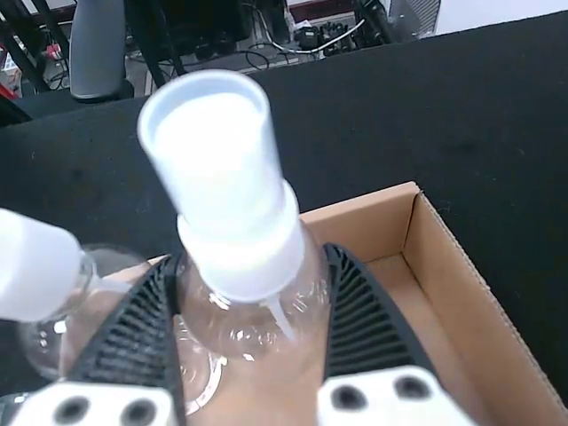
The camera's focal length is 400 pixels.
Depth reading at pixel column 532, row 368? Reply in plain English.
Looks like 125 millimeters.
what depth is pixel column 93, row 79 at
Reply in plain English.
Roughly 533 millimeters.
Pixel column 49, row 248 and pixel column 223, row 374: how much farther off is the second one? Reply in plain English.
Pixel column 223, row 374 is farther by 89 millimeters.
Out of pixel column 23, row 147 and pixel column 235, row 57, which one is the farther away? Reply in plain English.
That would be pixel column 235, row 57.
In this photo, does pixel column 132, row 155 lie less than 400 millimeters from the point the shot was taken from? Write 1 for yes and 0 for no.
1
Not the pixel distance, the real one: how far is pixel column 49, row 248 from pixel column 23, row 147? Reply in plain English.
About 217 millimeters apart.
